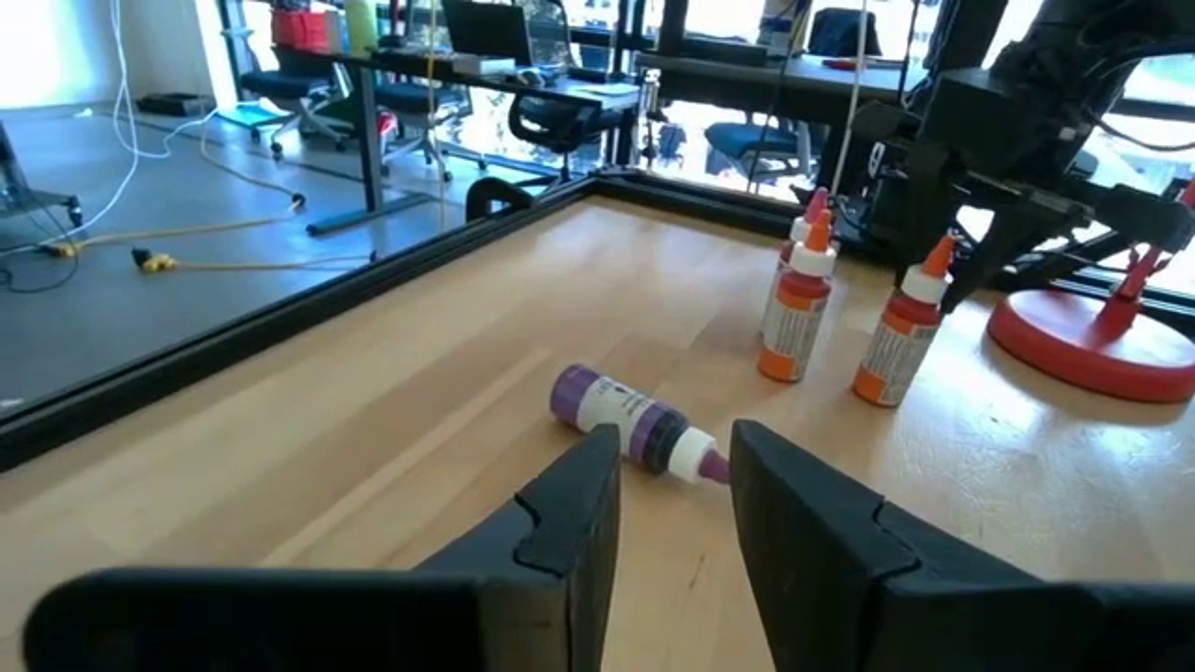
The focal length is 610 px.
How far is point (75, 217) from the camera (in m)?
2.568
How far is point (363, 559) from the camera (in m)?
0.267
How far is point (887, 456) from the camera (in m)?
0.369
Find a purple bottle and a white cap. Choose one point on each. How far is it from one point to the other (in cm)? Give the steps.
Purple bottle: at (665, 445), depth: about 31.9 cm
White cap: at (923, 288), depth: about 37.4 cm
Difference in the image plane: about 18.8 cm
Depth difference = 37.4 - 31.9 = 5.5 cm
Distance = sqrt(difference in the image plane^2 + depth difference^2) = sqrt(18.8^2 + 5.5^2) = 19.6 cm
